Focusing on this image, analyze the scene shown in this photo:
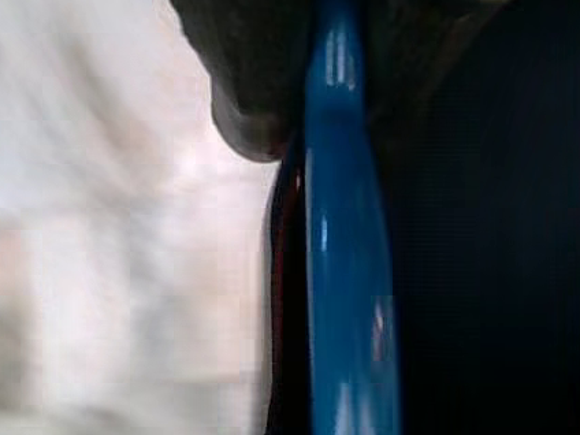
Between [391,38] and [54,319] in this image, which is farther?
[54,319]

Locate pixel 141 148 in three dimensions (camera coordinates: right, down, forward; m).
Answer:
(-0.202, -0.095, 0.748)

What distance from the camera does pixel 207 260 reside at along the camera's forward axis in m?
0.76

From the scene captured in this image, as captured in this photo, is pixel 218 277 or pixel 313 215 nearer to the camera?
pixel 313 215

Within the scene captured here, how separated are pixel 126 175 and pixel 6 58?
0.24 m

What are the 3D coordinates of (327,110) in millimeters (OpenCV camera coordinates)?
(4, -12, 62)

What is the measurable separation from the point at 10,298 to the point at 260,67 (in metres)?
0.90

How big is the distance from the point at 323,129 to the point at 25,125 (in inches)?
32.43

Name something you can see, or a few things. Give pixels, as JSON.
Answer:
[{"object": "blue hanger", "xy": [346, 324]}]

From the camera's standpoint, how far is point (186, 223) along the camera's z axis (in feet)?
2.47

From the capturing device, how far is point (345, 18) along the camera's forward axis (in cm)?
6.0

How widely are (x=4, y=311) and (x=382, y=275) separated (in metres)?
0.92

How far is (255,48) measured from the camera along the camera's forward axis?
6.7 cm

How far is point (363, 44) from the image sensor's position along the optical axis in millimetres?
62

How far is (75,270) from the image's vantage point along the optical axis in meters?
0.81

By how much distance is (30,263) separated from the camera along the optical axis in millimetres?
825

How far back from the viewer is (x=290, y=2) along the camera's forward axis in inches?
2.33
